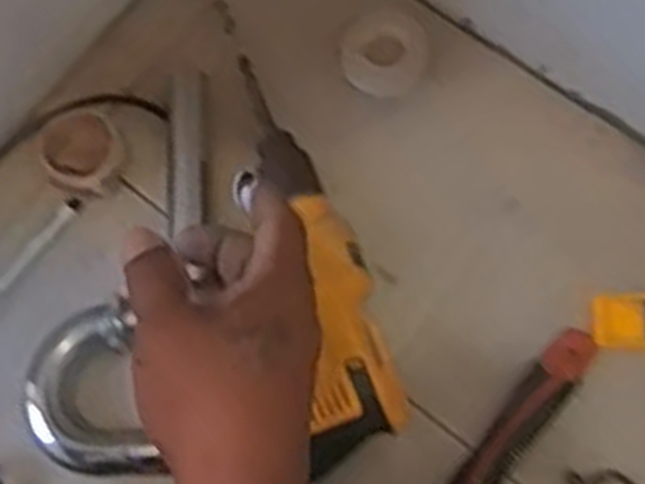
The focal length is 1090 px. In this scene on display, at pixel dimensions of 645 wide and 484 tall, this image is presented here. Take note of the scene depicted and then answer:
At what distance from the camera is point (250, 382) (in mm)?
415

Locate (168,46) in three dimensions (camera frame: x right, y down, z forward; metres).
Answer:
(-0.122, -0.155, 0.874)

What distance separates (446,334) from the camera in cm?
77.6

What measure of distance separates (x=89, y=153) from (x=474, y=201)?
291mm

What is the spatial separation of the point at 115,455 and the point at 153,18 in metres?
0.340

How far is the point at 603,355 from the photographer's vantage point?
0.762 metres

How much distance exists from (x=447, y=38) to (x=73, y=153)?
304mm

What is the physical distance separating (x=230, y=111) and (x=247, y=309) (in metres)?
0.421

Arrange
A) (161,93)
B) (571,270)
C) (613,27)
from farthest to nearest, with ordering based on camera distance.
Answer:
1. (161,93)
2. (571,270)
3. (613,27)

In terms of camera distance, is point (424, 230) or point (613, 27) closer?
point (613, 27)

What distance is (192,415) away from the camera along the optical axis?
0.411 metres

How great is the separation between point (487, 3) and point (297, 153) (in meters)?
0.181

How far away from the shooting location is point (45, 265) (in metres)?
0.831

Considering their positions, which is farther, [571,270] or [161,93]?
[161,93]

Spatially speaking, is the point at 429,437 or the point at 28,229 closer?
the point at 429,437

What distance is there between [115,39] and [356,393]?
349mm

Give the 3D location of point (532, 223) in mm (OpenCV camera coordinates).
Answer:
(157, -14, 813)

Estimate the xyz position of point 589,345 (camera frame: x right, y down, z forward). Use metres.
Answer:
(0.188, 0.073, 0.764)

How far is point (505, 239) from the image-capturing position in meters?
0.816

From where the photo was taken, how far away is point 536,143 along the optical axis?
2.725 ft

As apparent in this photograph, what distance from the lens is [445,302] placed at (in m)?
0.808

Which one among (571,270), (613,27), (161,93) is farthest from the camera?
(161,93)

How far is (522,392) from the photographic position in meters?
0.760
